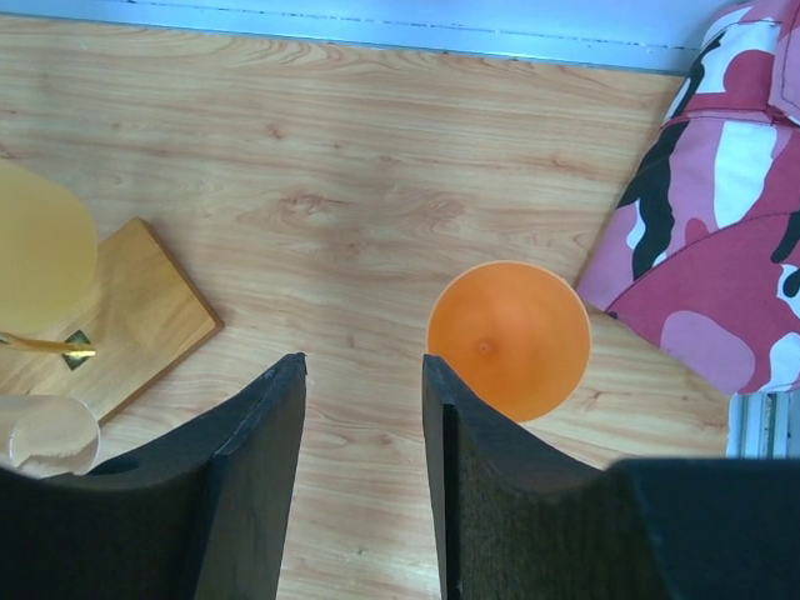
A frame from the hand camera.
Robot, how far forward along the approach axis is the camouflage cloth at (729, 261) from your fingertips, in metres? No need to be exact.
0.18

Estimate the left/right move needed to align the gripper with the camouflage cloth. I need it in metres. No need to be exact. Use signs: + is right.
+0.25

